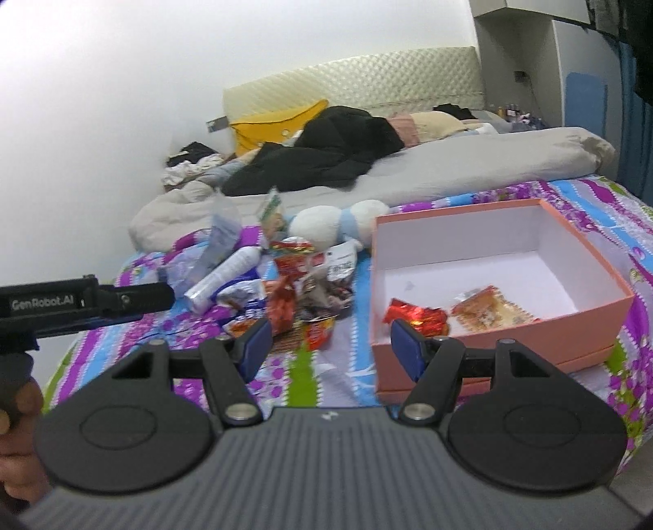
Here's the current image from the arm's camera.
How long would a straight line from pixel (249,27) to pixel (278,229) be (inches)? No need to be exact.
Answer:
73in
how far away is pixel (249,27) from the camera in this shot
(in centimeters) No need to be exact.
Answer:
165cm
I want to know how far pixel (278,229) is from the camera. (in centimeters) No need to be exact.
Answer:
71cm
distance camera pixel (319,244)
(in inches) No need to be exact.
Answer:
25in
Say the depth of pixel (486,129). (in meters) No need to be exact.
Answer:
1.11m
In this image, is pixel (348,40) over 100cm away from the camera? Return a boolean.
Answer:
true
